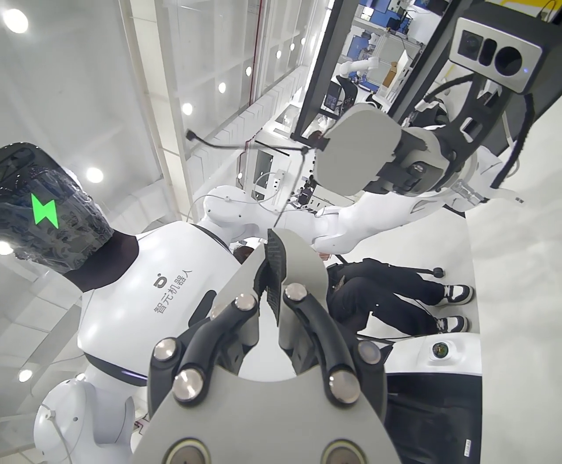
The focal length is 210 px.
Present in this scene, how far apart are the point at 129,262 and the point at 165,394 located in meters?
0.35

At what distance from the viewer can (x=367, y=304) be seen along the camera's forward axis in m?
0.91

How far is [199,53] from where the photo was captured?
261.0cm

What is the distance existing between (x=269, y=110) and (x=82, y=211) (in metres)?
5.01

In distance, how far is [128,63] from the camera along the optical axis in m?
2.02

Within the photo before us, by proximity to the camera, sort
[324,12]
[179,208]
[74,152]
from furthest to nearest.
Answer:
1. [324,12]
2. [179,208]
3. [74,152]

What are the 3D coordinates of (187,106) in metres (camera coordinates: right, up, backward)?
(-1.175, 1.708, -2.859)

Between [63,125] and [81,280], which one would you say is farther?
[63,125]

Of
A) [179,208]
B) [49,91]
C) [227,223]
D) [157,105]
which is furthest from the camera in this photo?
[179,208]

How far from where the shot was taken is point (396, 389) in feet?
1.95

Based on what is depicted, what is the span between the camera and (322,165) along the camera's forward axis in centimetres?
13.8

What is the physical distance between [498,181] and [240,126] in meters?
4.34

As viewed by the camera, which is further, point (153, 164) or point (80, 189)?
point (153, 164)

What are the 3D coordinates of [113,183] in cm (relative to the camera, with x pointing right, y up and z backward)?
(-191.1, 56.1, -249.9)

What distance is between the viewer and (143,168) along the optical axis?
2772 millimetres

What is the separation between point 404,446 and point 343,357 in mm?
763

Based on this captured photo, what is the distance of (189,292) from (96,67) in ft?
8.64

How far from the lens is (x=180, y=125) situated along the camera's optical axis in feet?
8.55

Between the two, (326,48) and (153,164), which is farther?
(153,164)

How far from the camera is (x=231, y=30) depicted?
288.1 cm

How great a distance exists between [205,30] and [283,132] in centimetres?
269.9

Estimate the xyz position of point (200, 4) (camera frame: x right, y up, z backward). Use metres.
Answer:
(-0.835, 2.673, -2.253)

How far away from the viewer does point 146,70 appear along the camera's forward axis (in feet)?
6.80
